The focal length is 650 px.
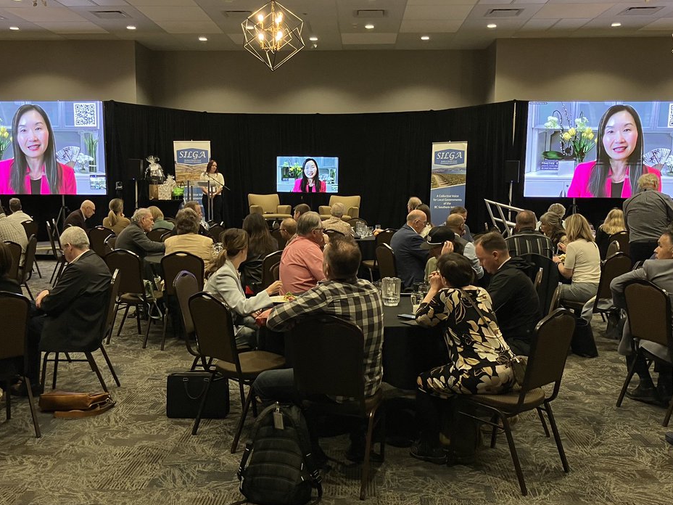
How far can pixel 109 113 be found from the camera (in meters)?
13.1

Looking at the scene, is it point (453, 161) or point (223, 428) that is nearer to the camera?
point (223, 428)

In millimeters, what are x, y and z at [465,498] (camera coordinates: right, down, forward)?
(669, 1274, 3378)

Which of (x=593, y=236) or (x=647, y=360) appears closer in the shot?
(x=647, y=360)

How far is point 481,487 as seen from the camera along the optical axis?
3.50 metres

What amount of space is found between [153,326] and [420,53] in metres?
10.0

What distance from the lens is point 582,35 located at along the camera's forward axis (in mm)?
13028

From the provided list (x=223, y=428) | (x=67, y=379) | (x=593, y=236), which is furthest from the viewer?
(x=593, y=236)

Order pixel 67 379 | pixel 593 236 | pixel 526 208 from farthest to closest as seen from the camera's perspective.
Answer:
pixel 526 208, pixel 593 236, pixel 67 379

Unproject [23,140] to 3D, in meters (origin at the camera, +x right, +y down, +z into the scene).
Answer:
(-6.51, -2.33, 13.35)

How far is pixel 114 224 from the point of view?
30.2 ft

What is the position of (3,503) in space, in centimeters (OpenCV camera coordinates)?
(-168, 127, 323)

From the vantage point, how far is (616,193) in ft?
42.3

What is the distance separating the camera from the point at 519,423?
4456mm

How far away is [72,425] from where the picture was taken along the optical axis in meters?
4.30

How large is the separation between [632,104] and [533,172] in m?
2.25

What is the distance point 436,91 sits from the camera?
14753 millimetres

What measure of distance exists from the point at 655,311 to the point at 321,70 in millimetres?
11824

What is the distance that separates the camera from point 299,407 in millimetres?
3519

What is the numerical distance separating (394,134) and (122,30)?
242 inches

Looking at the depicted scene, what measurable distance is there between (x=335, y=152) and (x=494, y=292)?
11611mm

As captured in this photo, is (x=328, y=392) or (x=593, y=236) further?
(x=593, y=236)

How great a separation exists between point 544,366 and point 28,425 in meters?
3.28
